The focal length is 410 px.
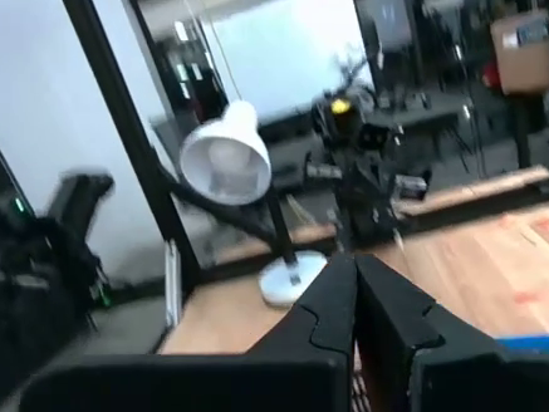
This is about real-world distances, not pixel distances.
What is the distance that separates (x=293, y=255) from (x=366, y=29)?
2610mm

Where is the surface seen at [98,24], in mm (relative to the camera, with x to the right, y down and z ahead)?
(-292, -305, 707)

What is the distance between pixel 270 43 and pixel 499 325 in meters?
2.914

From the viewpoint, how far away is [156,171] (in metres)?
0.766

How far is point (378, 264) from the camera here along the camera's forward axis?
0.303ft

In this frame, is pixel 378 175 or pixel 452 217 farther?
pixel 452 217

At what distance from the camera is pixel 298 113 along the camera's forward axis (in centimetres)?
316.1

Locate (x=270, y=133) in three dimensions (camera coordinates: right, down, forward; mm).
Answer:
(-20, -579, 3267)

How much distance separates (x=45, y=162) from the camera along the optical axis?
275.1 centimetres

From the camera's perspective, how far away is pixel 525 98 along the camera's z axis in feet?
7.246

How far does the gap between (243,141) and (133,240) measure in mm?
3047

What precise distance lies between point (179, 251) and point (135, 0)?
3264 mm

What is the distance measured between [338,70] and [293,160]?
1.951 meters

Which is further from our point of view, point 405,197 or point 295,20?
point 295,20

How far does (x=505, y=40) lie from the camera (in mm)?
1964

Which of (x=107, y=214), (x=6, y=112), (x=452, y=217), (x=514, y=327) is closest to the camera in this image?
(x=514, y=327)

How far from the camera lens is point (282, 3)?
2.928 metres

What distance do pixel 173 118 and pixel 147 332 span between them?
241.6cm

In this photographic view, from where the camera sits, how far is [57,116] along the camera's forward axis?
2867mm

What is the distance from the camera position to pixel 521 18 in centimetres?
189.7

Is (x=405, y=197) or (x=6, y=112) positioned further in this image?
(x=6, y=112)

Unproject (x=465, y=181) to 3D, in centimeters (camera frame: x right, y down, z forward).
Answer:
(145.4, -18.6, 295.0)

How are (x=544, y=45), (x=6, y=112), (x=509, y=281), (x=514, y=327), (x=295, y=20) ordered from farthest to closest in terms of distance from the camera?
(x=295, y=20)
(x=6, y=112)
(x=544, y=45)
(x=509, y=281)
(x=514, y=327)
